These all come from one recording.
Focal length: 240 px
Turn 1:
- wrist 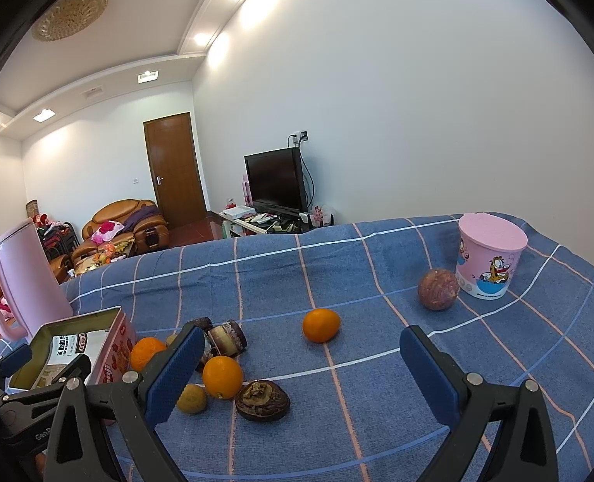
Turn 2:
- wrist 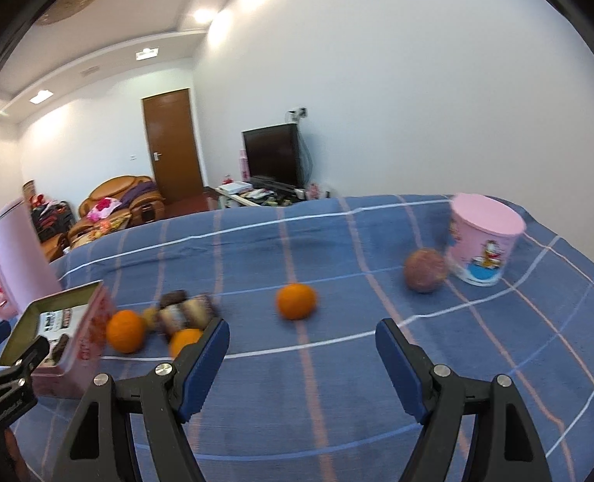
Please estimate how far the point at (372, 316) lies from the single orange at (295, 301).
~0.074 m
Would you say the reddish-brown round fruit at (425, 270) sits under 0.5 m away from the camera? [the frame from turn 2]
Yes
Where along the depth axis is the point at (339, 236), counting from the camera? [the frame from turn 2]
~0.302 m
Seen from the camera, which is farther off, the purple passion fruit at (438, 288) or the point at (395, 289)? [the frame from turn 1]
The point at (395, 289)
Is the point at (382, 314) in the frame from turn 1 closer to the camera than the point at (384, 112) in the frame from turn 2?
Yes
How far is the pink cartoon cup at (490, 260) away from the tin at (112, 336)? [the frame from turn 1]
~0.440 m
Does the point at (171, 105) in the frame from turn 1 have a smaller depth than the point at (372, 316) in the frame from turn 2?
No
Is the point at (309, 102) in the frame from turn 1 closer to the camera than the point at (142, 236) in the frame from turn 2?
No
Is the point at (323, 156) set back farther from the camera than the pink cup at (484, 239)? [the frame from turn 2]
Yes
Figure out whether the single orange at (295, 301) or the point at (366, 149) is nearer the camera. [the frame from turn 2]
The single orange at (295, 301)
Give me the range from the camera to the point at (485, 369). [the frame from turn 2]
~0.129 m
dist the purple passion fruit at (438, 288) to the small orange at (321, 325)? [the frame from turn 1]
~0.133 m
